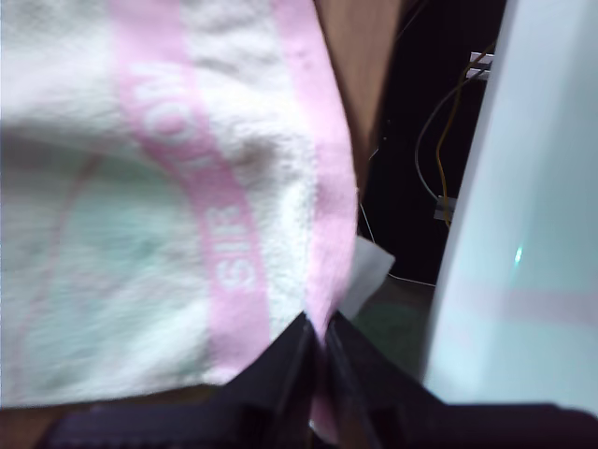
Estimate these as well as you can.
depth of the point at 348,394
A. 15 inches
B. 4 inches
C. 7 inches
D. 30 inches
-> B. 4 inches
distance from the point at 282,311 to the point at 87,106?
A. 4 inches
B. 2 inches
-> A. 4 inches
Less than 10 inches between the lens and the point at 181,76?
A. No
B. Yes
-> B. Yes
Could you estimate how far the point at 87,106 is from the camera?
A. 2 inches
B. 3 inches
C. 6 inches
-> C. 6 inches
At what distance from the camera does the point at 452,304 appear?
A. 3 inches
B. 6 inches
-> B. 6 inches
how far is it the point at 348,394 to the point at 88,186
A. 5 inches
B. 3 inches
C. 8 inches
D. 2 inches
-> A. 5 inches
Compute the depth of the point at 282,311 in camera coordinates.
A. 6 inches
B. 10 inches
-> A. 6 inches
